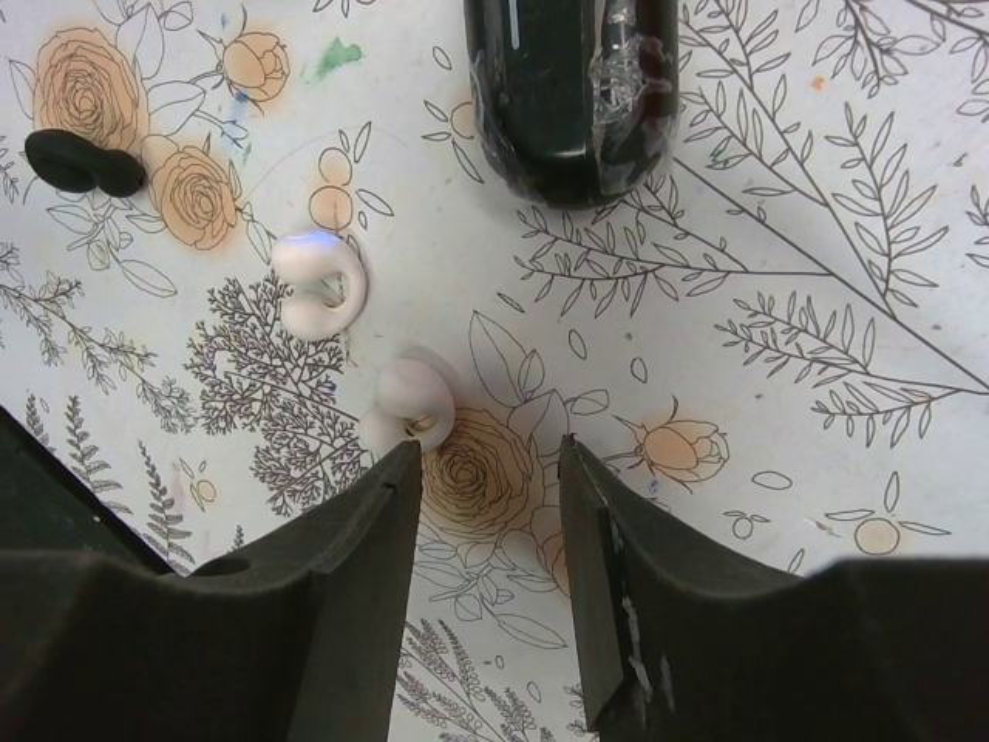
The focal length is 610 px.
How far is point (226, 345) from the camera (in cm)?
17.5
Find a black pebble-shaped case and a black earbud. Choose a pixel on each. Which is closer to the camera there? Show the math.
Black pebble-shaped case: at (570, 93), depth ≈ 10.7 cm
Black earbud: at (76, 161), depth ≈ 15.3 cm
Depths: 10.7 < 15.3
Answer: black pebble-shaped case
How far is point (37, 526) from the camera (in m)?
0.230
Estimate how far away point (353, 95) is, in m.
0.144
